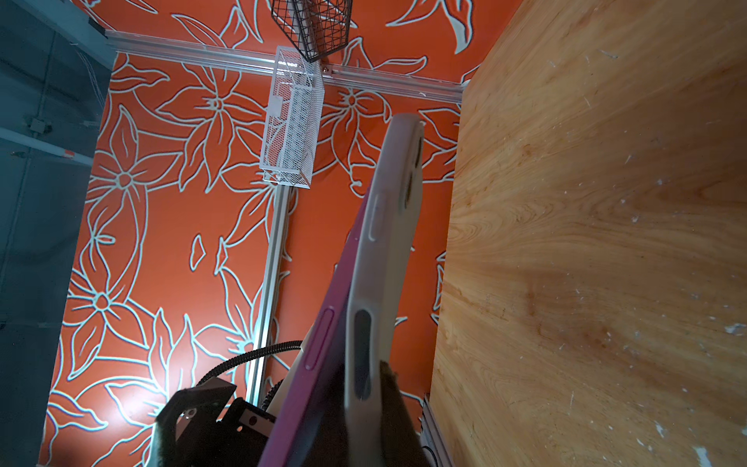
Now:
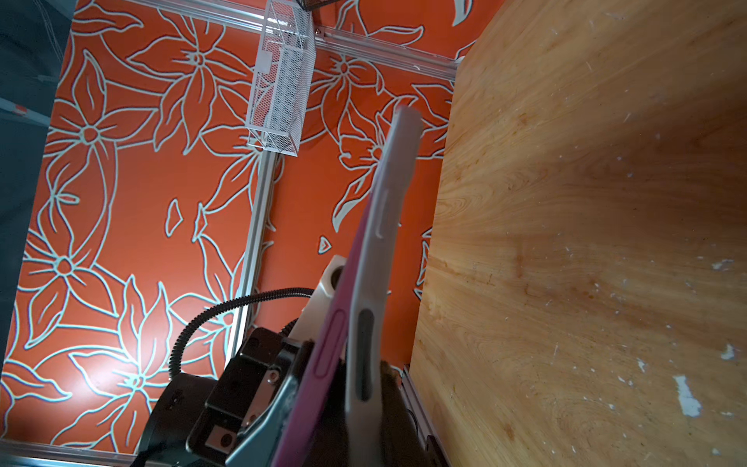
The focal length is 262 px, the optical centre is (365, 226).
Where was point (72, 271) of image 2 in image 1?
[109, 306]
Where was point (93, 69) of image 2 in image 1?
[127, 121]
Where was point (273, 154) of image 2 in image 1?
[287, 187]
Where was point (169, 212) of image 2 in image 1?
[193, 247]
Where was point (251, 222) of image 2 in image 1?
[268, 253]
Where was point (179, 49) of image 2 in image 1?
[200, 97]
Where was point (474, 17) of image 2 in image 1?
[475, 44]
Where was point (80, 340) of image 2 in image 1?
[115, 371]
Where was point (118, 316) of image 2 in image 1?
[148, 348]
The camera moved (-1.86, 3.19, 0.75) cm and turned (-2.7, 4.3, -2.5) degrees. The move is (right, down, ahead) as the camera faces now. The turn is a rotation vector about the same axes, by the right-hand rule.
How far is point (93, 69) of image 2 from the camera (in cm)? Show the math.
Same point in image 1: (127, 121)
Lens distortion: small, but non-square pixels can throw off triangulation
Depth ≈ 62.4 cm
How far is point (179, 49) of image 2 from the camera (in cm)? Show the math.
Same point in image 1: (200, 97)
Lens distortion: small, but non-square pixels can throw off triangulation
Depth ≈ 64.2 cm
